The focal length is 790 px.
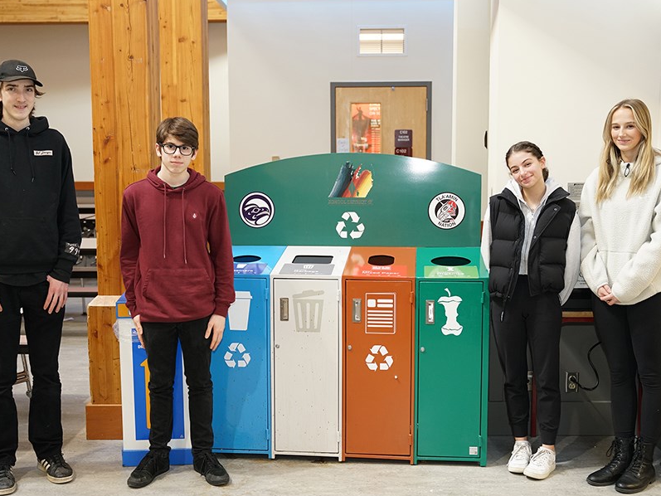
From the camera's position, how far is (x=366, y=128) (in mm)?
9737

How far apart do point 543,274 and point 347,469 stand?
123 cm

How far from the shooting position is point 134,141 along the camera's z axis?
12.9ft

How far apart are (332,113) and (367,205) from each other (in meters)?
5.90

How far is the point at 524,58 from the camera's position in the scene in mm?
3971

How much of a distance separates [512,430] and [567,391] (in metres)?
0.57

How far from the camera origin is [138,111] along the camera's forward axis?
3.92m

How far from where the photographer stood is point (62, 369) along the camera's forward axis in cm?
551

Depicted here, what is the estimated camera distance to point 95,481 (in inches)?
136

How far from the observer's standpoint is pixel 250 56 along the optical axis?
9588mm

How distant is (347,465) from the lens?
11.9ft

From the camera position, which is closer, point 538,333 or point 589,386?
point 538,333

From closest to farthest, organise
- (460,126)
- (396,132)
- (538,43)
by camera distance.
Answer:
(538,43), (460,126), (396,132)

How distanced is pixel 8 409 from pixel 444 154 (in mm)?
7265

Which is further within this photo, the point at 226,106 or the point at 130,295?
the point at 226,106

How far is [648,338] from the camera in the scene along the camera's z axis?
10.9ft

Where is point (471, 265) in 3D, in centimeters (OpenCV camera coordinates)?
(65, 8, 367)

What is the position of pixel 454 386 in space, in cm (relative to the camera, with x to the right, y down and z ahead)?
(56, 62, 357)

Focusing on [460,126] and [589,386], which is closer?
[589,386]

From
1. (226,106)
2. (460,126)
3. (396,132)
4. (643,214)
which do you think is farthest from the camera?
(226,106)

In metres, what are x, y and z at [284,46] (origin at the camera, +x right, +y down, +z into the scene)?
(-0.56, -2.44, 9.58)

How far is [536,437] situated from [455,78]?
2.32m

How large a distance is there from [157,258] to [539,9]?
224 centimetres
